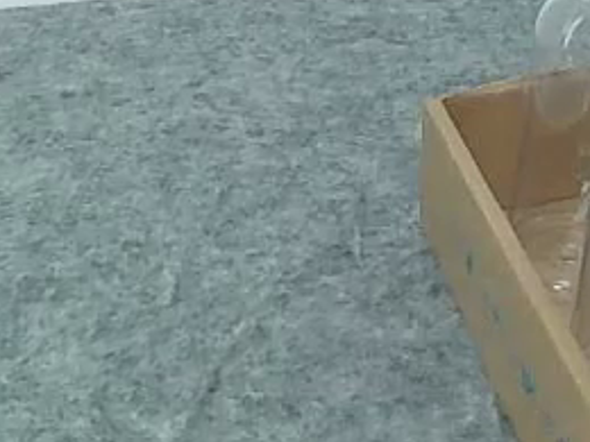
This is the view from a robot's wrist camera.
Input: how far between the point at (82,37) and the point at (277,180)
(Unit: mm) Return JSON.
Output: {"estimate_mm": 133}
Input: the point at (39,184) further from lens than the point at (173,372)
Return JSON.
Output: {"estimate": true}
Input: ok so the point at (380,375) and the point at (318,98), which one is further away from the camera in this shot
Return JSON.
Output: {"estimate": "point at (318,98)"}
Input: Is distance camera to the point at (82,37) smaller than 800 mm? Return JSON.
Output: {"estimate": true}
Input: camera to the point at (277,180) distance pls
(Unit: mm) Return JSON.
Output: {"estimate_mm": 402}
